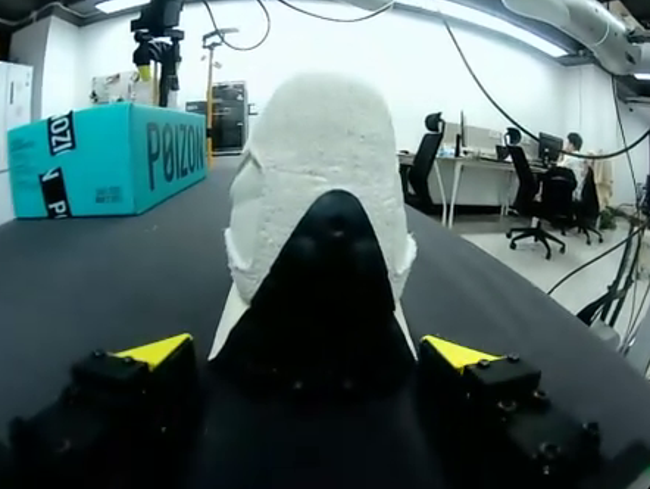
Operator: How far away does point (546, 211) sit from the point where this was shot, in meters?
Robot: 2.25
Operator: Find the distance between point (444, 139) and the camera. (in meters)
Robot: 3.05
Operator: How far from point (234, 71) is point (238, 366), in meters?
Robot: 3.31
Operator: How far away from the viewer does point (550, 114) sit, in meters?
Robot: 3.16
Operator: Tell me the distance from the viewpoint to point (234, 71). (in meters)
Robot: 2.74
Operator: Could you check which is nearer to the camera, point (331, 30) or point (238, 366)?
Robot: point (238, 366)
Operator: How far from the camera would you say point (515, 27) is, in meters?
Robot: 2.40
